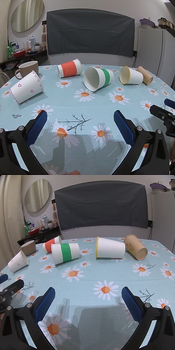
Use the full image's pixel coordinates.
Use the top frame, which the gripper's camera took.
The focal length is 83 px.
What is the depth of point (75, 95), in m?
0.243
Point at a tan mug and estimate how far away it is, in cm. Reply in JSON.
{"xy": [29, 70], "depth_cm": 30.4}
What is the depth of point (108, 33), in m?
0.814
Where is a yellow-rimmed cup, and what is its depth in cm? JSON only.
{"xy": [131, 77], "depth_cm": 26.2}
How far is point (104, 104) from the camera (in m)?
0.208
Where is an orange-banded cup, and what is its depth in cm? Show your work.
Position in the image: (69, 70)
Opposite edges: (58, 72), (81, 65)
Size in the image = √((81 - 58)² + (72 - 65)²) = 24 px
True size ≈ 9.7 cm
Depth = focal length · true size / size in the image = 83 · 9.7 / 24 = 33.5 cm
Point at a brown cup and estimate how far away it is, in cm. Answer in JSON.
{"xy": [145, 77], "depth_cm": 29.1}
